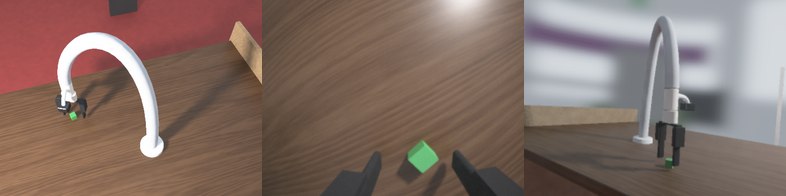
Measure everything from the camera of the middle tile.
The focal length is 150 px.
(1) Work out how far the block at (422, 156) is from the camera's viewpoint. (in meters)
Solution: 0.14 m
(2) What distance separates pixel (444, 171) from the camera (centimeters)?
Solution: 16 cm
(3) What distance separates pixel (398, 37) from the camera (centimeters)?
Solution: 17 cm
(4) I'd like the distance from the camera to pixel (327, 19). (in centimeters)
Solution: 17 cm
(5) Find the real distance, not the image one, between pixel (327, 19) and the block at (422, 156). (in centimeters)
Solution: 21 cm
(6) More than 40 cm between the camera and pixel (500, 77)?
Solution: No
